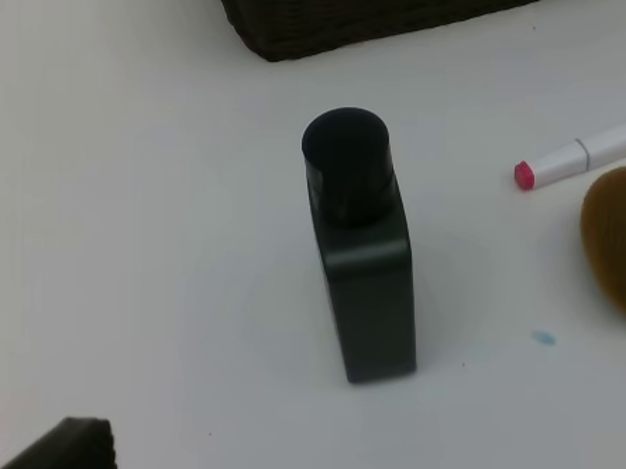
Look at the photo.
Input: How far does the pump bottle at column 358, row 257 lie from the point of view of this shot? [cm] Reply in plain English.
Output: The range from the camera to the pump bottle at column 358, row 257 is 31.9 centimetres.
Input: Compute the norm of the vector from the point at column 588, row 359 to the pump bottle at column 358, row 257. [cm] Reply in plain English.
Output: The direct distance between the point at column 588, row 359 and the pump bottle at column 358, row 257 works out to 14.7 centimetres.
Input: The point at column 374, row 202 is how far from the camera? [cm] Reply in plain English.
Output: The point at column 374, row 202 sits 31.7 centimetres from the camera.
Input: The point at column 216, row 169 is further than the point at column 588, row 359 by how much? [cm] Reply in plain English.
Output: From the viewpoint, the point at column 216, row 169 is farther than the point at column 588, row 359 by approximately 9.6 centimetres.
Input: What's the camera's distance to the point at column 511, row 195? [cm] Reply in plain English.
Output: Relative to the camera, the point at column 511, row 195 sits at a depth of 46.0 centimetres.
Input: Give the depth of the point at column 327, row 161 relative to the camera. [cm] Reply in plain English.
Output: From the lens, the point at column 327, row 161 is about 30.6 centimetres away.
